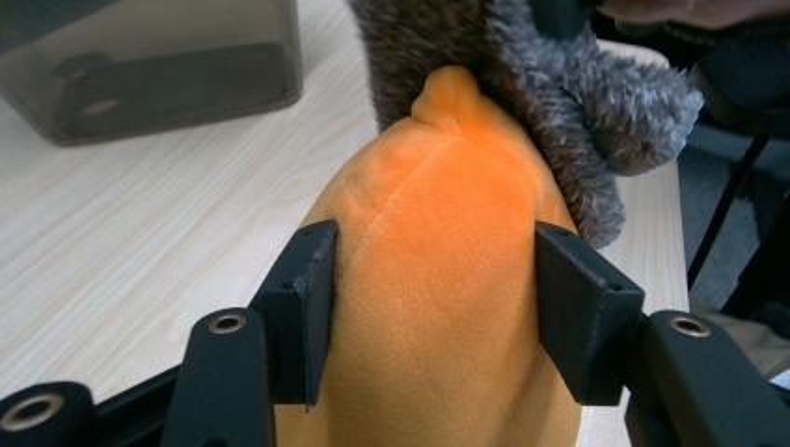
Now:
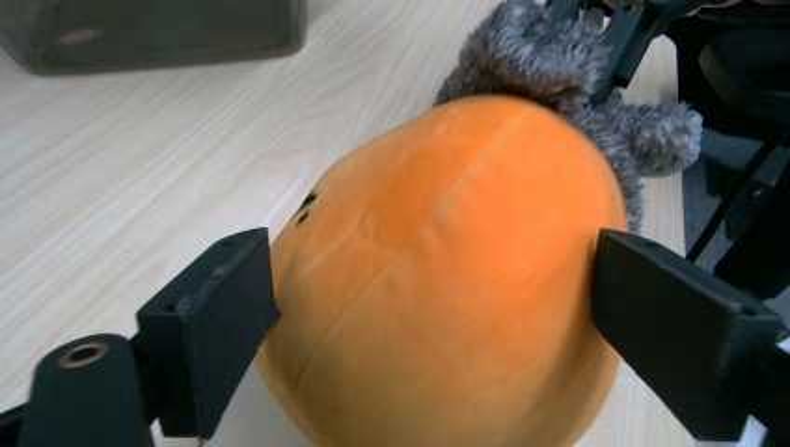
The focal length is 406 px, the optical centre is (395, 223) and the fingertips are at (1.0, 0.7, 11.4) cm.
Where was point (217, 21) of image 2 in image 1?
[219, 83]
